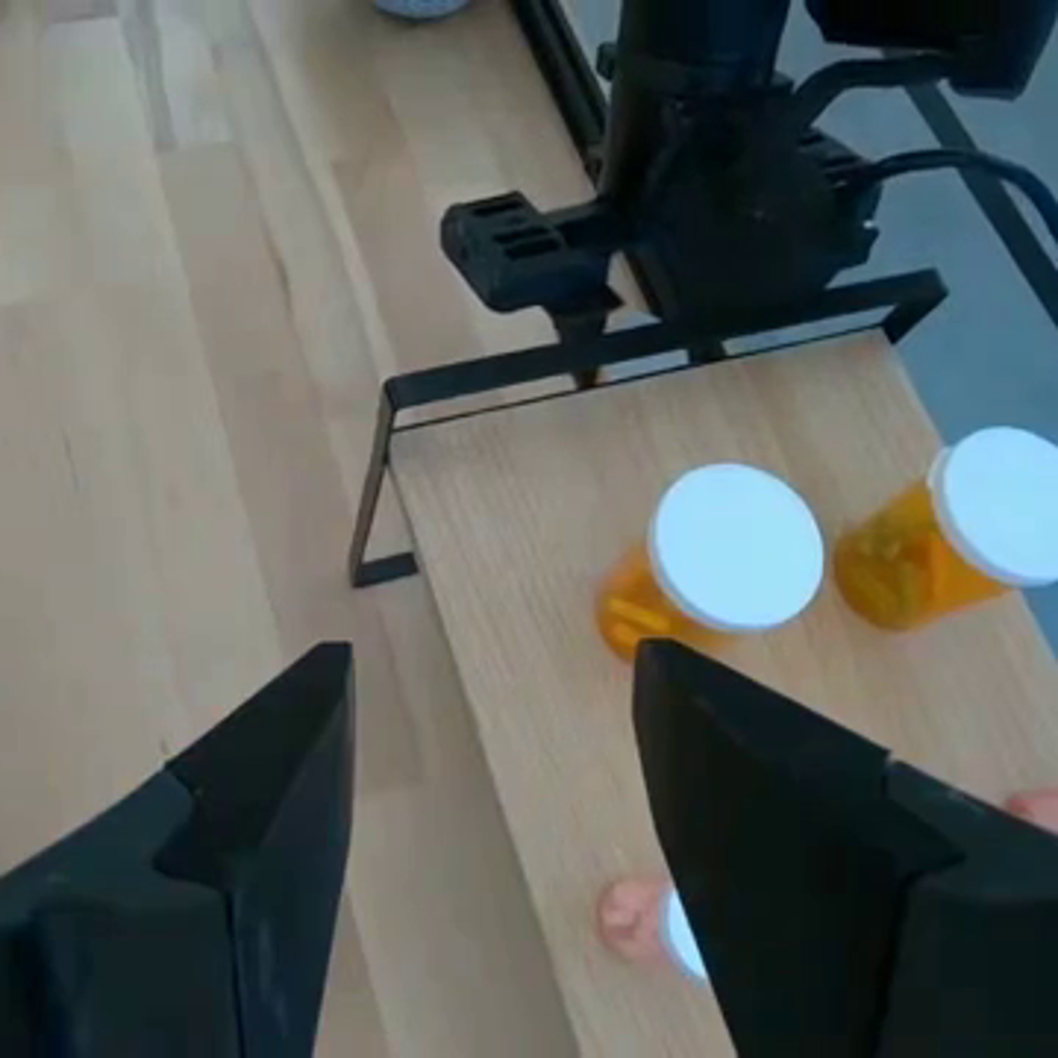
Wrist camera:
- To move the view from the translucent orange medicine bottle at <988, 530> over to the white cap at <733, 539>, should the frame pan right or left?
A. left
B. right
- A. left
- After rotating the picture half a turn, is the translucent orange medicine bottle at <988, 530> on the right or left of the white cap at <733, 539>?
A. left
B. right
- A. left
